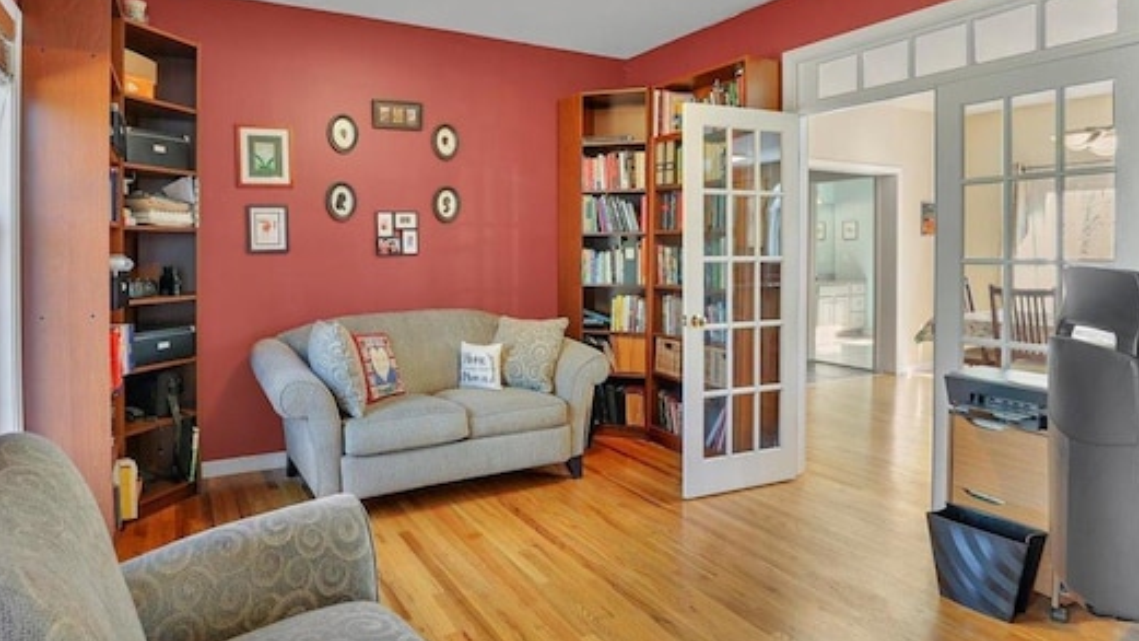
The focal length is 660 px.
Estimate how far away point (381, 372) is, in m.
3.498
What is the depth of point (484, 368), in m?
3.822
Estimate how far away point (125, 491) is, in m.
2.904
